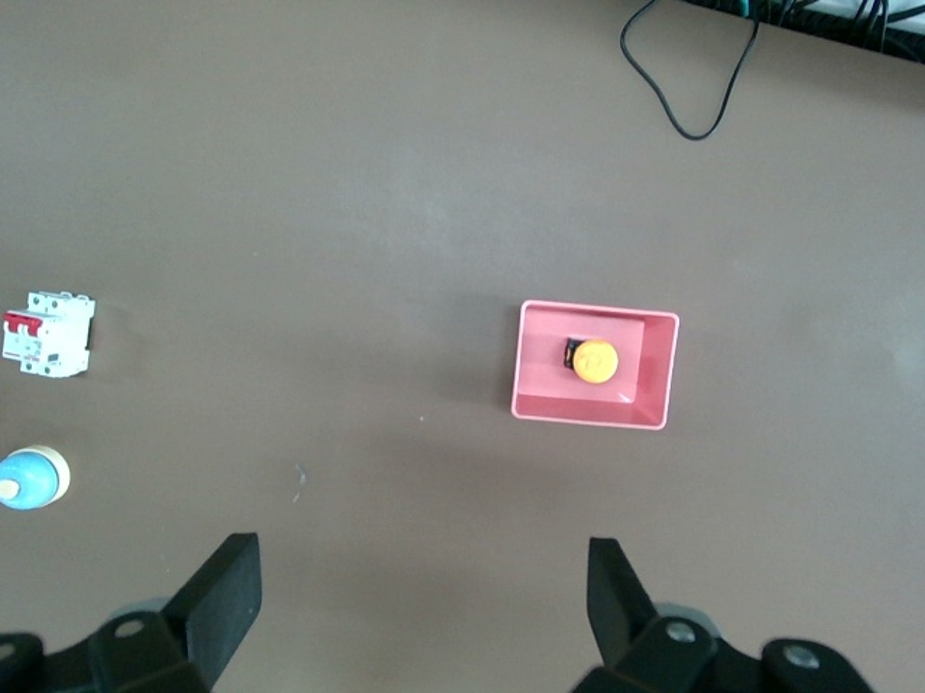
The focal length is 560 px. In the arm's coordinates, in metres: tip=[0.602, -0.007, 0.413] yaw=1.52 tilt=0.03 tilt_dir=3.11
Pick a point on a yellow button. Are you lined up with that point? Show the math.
Yellow button: at (594, 363)
Going straight down, the gripper lands at: (452, 372)
Error right in the image ≈ 0.128 m
Error up in the image ≈ 0.017 m
Image right, in the arm's axes = (cos(yaw), sin(yaw)) = (cos(1.52), sin(1.52)) = (0.051, 0.999)
Image up, in the arm's axes = (-sin(yaw), cos(yaw)) = (-0.999, 0.051)
Move = error right * image right + error up * image up = 0.128 * (0.051, 0.999) + 0.017 * (-0.999, 0.051) = (-0.010, 0.129) m
New position = tip + move = (0.602, -0.007) + (-0.010, 0.129) = (0.592, 0.122) m
Distance to move = sqrt((-0.010)^2 + 0.129^2) = 0.129 m
Lined up (within 0.02 m)? 0.129 >= 0.02, so no
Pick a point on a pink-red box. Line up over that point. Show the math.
Pink-red box: at (591, 410)
Going straight down, the gripper lands at: (452, 372)
Error right in the image ≈ 0.138 m
Error up in the image ≈ -0.037 m
Image right, in the arm's axes = (cos(yaw), sin(yaw)) = (cos(1.52), sin(1.52)) = (0.051, 0.999)
Image up, in the arm's axes = (-sin(yaw), cos(yaw)) = (-0.999, 0.051)
Move = error right * image right + error up * image up = 0.138 * (0.051, 0.999) + (-0.037) * (-0.999, 0.051) = (0.044, 0.136) m
New position = tip + move = (0.602, -0.007) + (0.044, 0.136) = (0.646, 0.129) m
Distance to move = sqrt(0.044^2 + 0.136^2) = 0.143 m
Already lined up (within 0.02 m)? 0.143 >= 0.02, so no
